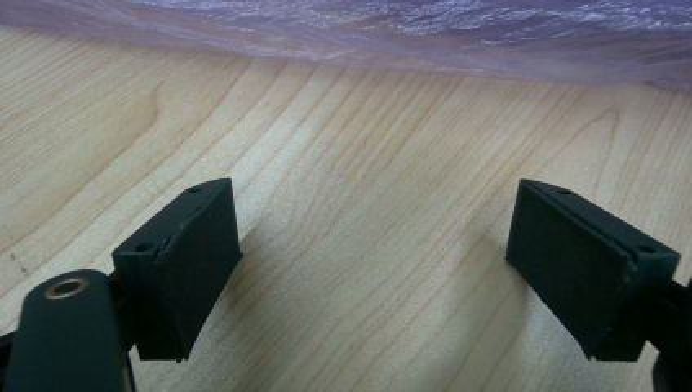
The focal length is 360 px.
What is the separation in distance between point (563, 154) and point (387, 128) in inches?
2.38

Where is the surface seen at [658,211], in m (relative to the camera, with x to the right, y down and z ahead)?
(0.099, 0.005, 0.111)

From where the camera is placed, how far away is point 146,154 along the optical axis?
119 mm

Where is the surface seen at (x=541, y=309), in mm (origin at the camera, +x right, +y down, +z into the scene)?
(54, 31, 98)

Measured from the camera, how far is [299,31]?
143 mm

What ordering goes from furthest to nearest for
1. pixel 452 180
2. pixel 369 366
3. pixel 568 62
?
pixel 568 62 > pixel 452 180 > pixel 369 366

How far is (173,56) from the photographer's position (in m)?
0.138

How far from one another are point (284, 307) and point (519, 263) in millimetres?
65

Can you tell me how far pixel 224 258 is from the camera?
83 millimetres

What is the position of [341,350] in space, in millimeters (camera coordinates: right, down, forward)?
(-1, 40, 93)

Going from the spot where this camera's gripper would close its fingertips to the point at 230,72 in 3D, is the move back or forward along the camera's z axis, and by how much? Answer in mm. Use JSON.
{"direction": "forward", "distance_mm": 23}

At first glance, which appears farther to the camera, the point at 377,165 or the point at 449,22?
the point at 449,22

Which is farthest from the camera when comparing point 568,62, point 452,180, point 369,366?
point 568,62

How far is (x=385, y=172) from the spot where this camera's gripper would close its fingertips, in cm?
1.1

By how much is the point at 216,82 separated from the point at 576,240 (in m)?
0.125

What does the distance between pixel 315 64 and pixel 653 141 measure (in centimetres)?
12.4

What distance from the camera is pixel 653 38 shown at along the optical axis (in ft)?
0.445

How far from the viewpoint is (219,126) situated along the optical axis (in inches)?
4.88

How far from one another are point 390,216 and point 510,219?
3.7 centimetres

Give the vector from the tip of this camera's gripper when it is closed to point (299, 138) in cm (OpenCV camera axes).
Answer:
(-2.6, -2.2, 1.0)

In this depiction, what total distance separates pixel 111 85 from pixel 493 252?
0.146 meters

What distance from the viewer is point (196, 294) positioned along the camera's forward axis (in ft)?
0.232

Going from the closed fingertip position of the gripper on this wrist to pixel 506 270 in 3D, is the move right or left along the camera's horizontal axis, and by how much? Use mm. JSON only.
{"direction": "right", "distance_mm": 37}

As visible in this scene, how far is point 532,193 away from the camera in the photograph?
0.082 m

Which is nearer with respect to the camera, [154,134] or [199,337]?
[199,337]

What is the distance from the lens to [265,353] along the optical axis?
9.2cm

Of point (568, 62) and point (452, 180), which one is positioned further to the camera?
point (568, 62)
